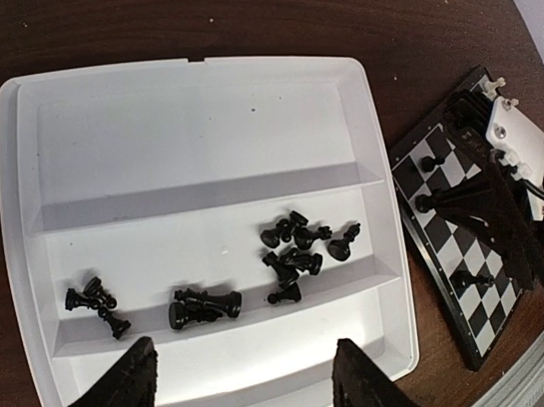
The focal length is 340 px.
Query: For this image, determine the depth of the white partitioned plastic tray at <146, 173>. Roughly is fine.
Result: Roughly 24 centimeters from the viewpoint.
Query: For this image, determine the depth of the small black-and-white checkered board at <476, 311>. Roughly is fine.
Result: Roughly 29 centimeters from the viewpoint.
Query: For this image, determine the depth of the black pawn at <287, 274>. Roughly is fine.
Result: Roughly 24 centimeters from the viewpoint.
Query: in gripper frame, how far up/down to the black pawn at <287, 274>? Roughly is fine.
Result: Go 7 centimeters down.
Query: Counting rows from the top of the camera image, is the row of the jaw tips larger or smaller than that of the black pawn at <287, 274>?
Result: The row number is larger for the jaw tips.
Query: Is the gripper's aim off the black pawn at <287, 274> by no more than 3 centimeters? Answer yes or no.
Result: no
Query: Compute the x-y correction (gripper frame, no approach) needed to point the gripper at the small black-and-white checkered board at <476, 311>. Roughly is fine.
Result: Go 25 centimeters right and 16 centimeters down.
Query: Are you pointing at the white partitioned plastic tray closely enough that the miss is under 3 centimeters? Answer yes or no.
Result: no
